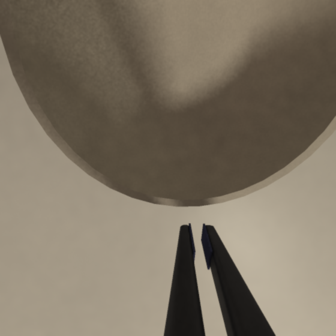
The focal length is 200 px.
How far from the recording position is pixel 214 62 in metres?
0.071

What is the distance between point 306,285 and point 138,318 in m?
0.131

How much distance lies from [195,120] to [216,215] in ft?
0.186

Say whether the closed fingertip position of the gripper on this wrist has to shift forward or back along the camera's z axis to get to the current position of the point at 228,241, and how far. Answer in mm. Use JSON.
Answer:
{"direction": "forward", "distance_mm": 25}

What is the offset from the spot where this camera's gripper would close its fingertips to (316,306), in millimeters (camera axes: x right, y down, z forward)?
(107, 82, 64)

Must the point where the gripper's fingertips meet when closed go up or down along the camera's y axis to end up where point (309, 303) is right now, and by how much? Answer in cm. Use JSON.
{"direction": "down", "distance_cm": 7.7}

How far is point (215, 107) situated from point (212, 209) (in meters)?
0.056

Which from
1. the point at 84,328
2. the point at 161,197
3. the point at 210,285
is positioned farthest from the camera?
the point at 84,328

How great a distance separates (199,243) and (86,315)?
0.367ft

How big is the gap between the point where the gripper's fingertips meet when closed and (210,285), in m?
0.072

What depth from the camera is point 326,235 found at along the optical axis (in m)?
0.122

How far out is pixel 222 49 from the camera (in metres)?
0.070

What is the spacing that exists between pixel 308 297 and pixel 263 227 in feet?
0.301

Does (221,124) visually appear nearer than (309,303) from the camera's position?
Yes

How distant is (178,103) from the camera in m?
0.078

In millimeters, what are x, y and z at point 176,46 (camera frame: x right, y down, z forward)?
(3, -42, 69)

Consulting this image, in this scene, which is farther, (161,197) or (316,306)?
(316,306)

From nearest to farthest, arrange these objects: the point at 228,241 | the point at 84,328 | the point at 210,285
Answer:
the point at 228,241
the point at 210,285
the point at 84,328

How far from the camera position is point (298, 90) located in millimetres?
65

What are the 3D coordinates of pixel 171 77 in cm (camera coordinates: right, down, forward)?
(0.1, -3.3, 7.3)

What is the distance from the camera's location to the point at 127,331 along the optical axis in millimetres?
167

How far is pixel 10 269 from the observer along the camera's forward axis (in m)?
0.125

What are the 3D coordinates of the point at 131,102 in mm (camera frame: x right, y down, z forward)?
(-14, -25, 76)

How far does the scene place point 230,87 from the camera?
0.248 feet

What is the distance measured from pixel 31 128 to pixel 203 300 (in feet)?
0.521

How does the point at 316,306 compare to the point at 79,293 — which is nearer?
the point at 79,293

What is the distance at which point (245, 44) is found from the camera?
0.069 m
